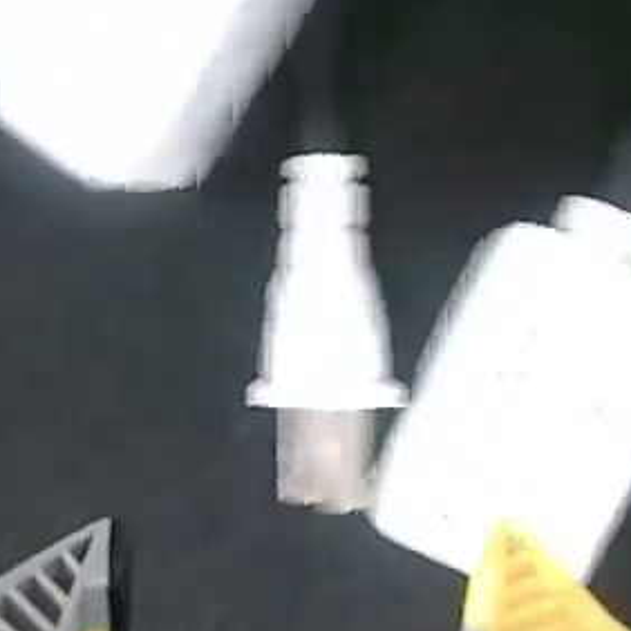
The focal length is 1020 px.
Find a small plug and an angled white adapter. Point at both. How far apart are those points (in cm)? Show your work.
Small plug: at (323, 383), depth ≈ 15.2 cm
Angled white adapter: at (124, 59), depth ≈ 13.5 cm
Offset across the image ≈ 5.2 cm
Depth offset = 15.2 − 13.5 = 1.7 cm
Distance = √(offset across the image² + depth offset²) = √(5.2² + 1.7²) = 5.5 cm
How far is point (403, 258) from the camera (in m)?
0.160
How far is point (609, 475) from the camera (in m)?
0.141
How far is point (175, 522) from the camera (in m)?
0.175
